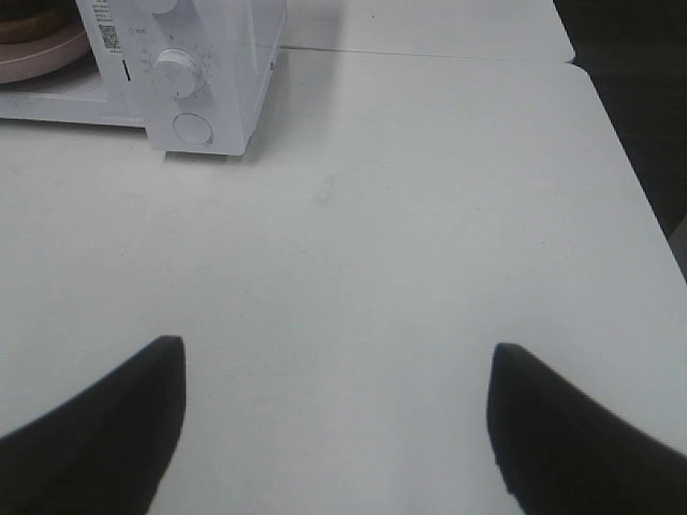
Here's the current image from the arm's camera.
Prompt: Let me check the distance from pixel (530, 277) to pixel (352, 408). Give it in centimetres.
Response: 19.1 cm.

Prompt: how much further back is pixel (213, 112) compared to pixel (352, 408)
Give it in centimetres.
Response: 12.6 cm.

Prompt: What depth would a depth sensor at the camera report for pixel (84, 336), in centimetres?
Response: 40.2 cm.

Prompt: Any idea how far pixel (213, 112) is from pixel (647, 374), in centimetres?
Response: 41.4 cm.

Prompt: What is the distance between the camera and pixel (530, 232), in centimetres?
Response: 48.5 cm.

